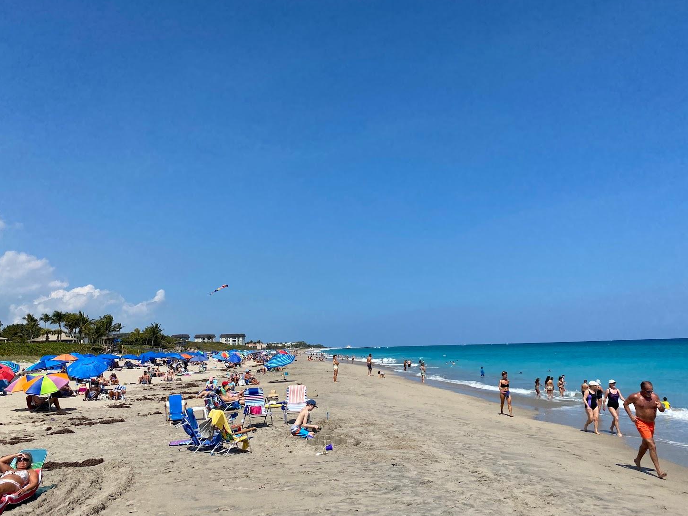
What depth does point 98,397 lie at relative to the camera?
62.1 feet

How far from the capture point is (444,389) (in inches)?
1057

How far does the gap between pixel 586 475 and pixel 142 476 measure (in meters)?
7.30

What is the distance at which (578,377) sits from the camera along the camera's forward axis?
3965cm

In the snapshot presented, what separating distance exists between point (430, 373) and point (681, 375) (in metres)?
22.0

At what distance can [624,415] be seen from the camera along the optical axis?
53.2 feet

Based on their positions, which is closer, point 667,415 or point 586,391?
point 586,391

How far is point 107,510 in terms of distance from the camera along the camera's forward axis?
19.3ft

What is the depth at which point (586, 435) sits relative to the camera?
12113mm

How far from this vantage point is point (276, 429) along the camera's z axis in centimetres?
1109

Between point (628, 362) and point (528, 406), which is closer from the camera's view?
point (528, 406)

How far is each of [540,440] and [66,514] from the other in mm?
9764

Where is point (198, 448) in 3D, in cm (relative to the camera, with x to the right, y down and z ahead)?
(-284, 375, 915)

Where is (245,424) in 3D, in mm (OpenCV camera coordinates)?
(-2530, 4302, 11997)

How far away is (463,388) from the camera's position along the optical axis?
92.8 feet

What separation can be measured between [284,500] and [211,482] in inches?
59.3

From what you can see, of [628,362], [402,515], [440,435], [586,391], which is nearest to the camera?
[402,515]

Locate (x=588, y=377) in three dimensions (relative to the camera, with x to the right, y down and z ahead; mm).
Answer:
(21003, 10353, 39067)

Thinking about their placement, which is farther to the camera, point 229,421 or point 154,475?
point 229,421

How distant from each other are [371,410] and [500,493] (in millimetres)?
8483

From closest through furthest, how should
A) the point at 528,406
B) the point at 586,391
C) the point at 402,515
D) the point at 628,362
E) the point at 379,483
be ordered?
1. the point at 402,515
2. the point at 379,483
3. the point at 586,391
4. the point at 528,406
5. the point at 628,362

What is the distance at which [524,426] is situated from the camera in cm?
1333

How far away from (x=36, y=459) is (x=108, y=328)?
77.5 meters
